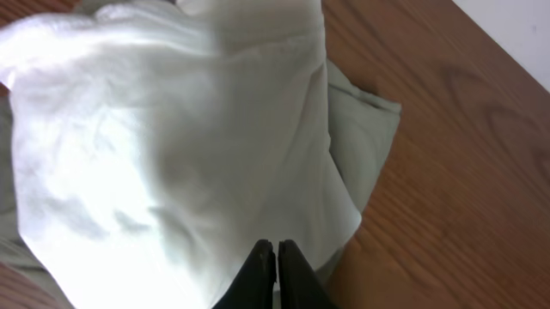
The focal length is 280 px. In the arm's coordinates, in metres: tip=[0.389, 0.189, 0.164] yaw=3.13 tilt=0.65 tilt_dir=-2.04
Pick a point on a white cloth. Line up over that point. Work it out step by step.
White cloth: pixel (113, 162)
Going straight down, the gripper lands at: (216, 211)
Gap right in the picture ≈ -0.075 m
Gap up in the picture ≈ 0.037 m
Picture right, in the arm's axes = (cos(yaw), sin(yaw)) = (cos(3.13), sin(3.13)) = (-1.000, 0.012)
Picture up, in the arm's axes = (-sin(yaw), cos(yaw)) = (-0.012, -1.000)
Move = gap right × picture right + gap up × picture up = -0.075 × (-1.000, 0.012) + 0.037 × (-0.012, -1.000) = (0.075, -0.038) m
Goal = tip + move = (0.389, 0.189) + (0.075, -0.038) = (0.464, 0.151) m
Length of the move = √(0.075² + (-0.038)²) = 0.084 m
Lined up to begin with (within 0.02 m)? 0.084 ≥ 0.02, so no
